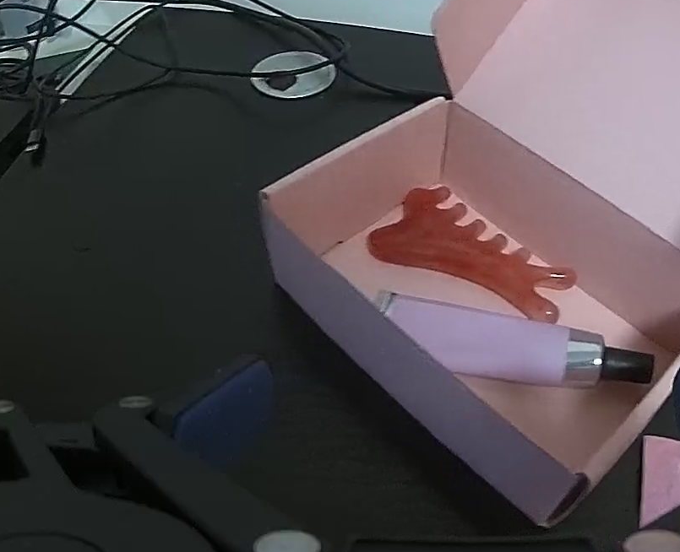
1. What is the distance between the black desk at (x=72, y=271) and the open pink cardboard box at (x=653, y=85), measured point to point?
Looks like 309 mm.
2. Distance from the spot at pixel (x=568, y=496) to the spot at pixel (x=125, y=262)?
Around 243 mm.
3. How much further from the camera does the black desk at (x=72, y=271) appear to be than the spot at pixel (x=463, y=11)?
My estimate is 42 mm.
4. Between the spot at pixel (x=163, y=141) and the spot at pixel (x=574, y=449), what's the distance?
Somewhere around 299 mm.
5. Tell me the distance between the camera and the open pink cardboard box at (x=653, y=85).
Depth: 259 mm.
